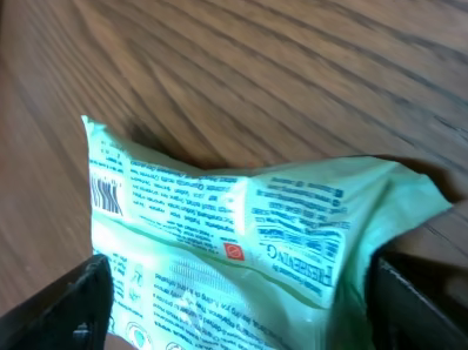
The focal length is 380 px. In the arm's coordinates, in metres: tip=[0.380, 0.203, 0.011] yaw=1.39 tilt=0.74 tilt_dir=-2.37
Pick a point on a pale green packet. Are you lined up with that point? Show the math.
Pale green packet: at (245, 209)
Spot straight below the gripper: (251, 270)
Gap right in the image: about -0.001 m
Gap up in the image: about 0.016 m
Image right, in the arm's axes = (cos(yaw), sin(yaw)) = (cos(1.39), sin(1.39)) = (0.180, 0.984)
Image up, in the arm's axes = (-sin(yaw), cos(yaw)) = (-0.984, 0.180)
Move = gap right * image right + gap up * image up = -0.001 * (0.180, 0.984) + 0.016 * (-0.984, 0.180) = (-0.016, 0.002) m
Goal = tip + move = (0.380, 0.203) + (-0.016, 0.002) = (0.364, 0.205) m
Length of the move = sqrt((-0.016)^2 + 0.002^2) = 0.016 m
Lined up (within 0.02 m)? 0.016 < 0.02, so yes
